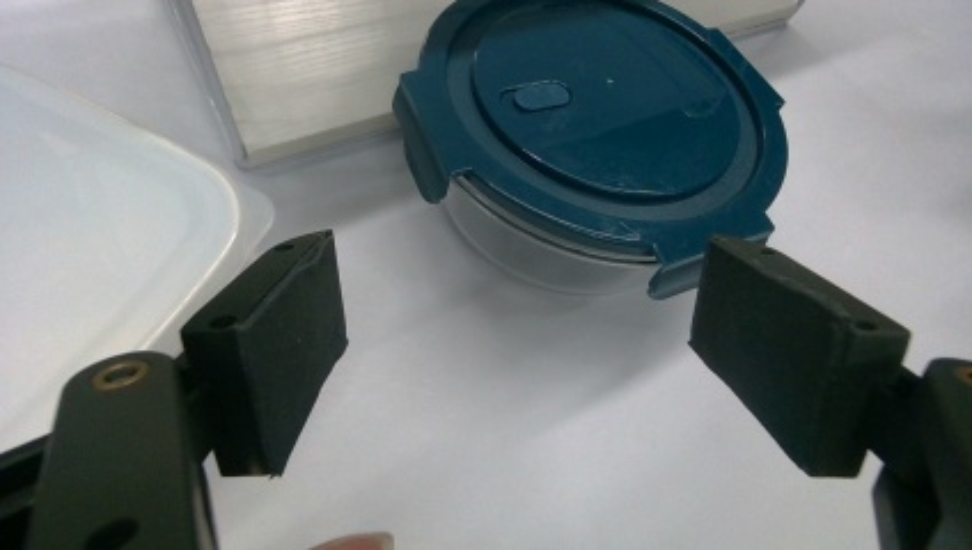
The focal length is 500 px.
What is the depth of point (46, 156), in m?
0.213
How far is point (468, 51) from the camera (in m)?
0.192
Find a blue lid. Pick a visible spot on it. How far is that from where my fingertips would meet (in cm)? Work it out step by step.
Where the fingertips would meet: at (508, 253), depth: about 10.8 cm
Blue lid: at (592, 106), depth: about 18.6 cm
Ahead = object depth - fingertip depth = 18.6 - 10.8 = 7.8 cm
Right of the fingertips: about 3.5 cm
Down from the fingertips: about -5.9 cm
Straight-line distance = sqrt(ahead^2 + right^2 + down^2) = sqrt(7.8^2 + 3.5^2 + (-5.9)^2) = 10.4 cm
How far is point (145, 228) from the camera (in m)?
0.205
